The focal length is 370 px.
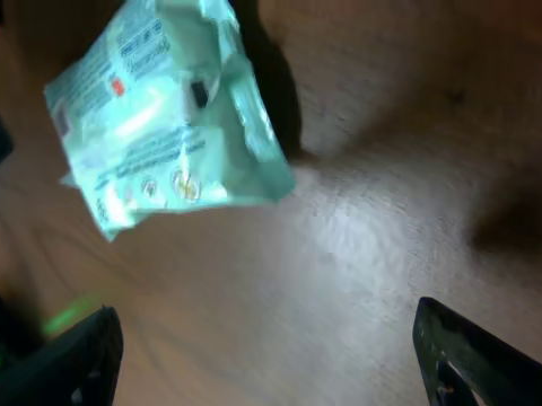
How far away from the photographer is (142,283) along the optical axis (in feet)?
0.699

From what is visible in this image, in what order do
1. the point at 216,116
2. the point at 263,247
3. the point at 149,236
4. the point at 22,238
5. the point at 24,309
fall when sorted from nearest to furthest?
the point at 216,116 → the point at 263,247 → the point at 149,236 → the point at 22,238 → the point at 24,309

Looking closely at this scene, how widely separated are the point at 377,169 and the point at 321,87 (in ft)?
0.101

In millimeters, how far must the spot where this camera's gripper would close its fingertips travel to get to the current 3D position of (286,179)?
49

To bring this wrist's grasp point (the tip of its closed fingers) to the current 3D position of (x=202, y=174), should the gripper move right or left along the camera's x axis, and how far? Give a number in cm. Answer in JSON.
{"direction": "left", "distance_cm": 1.9}

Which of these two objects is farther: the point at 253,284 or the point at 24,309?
the point at 24,309

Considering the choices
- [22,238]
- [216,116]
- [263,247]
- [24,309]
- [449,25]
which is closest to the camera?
[449,25]

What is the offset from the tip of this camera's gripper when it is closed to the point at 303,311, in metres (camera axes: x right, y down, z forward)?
(0.016, 0.011, 0.057)

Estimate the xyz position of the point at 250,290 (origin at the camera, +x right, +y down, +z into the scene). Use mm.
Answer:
(-9, 39, 165)

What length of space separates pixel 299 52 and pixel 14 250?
0.320m

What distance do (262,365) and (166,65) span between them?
5.62 inches

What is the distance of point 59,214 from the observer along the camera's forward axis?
23.9cm

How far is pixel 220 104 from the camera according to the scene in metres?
0.111

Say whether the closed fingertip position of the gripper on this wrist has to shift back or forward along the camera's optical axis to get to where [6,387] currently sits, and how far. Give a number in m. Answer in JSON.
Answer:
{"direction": "back", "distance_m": 0.038}

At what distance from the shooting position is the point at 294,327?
158mm

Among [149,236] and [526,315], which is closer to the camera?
[526,315]

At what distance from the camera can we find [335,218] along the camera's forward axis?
0.128 meters

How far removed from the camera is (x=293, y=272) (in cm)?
14.7

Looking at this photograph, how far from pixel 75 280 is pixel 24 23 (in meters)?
0.170

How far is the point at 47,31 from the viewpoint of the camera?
0.176 m

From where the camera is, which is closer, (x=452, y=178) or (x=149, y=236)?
(x=452, y=178)

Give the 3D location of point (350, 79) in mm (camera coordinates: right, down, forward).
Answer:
(23, -36, 108)

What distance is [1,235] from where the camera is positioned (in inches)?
12.36

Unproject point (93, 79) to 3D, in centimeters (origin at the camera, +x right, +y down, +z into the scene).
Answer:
(-6.7, -4.6, 13.5)

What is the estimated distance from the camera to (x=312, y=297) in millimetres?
147

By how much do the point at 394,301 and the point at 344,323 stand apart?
0.024 m

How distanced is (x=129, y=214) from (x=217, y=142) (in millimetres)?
68
